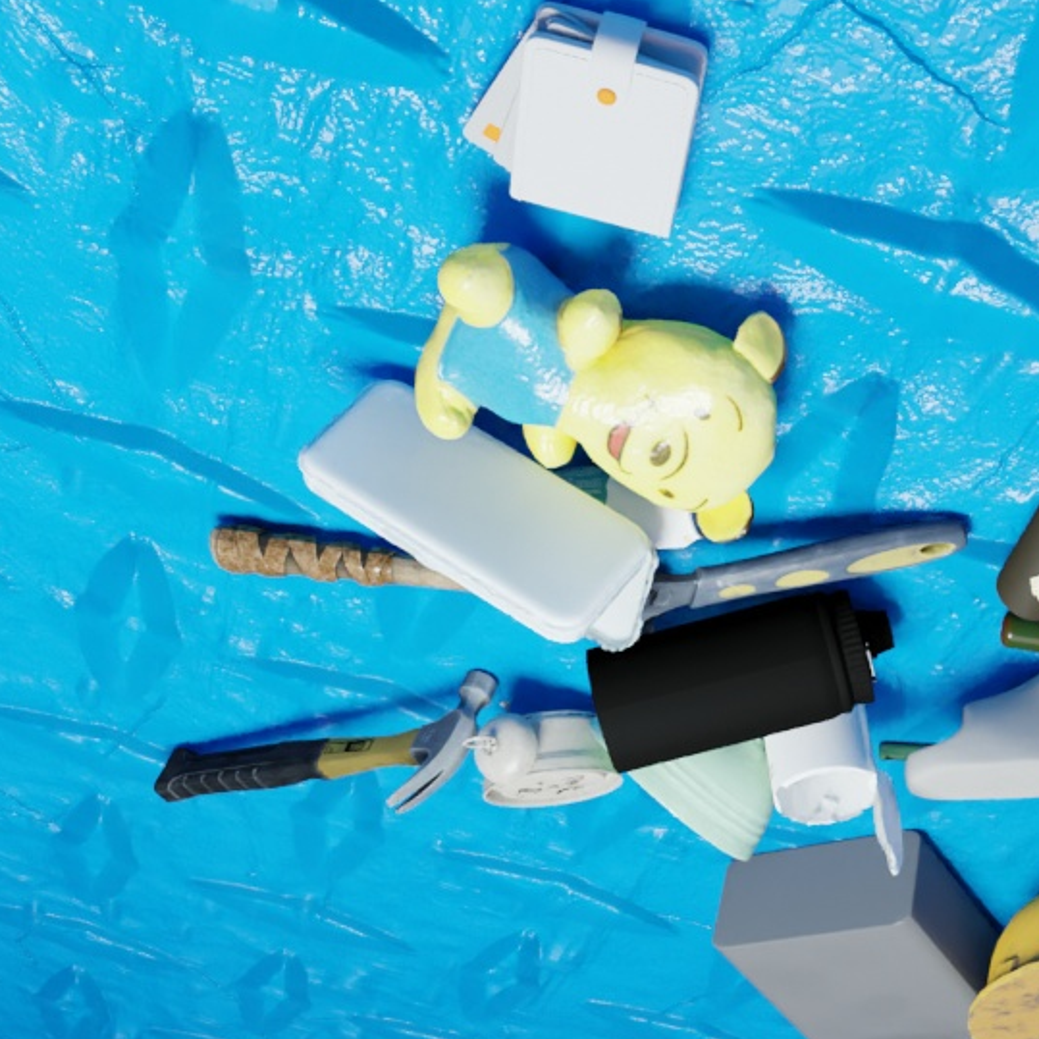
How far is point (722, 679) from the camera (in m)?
1.127
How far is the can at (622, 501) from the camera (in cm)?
110.7
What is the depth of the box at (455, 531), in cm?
108.5
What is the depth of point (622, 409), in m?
0.961
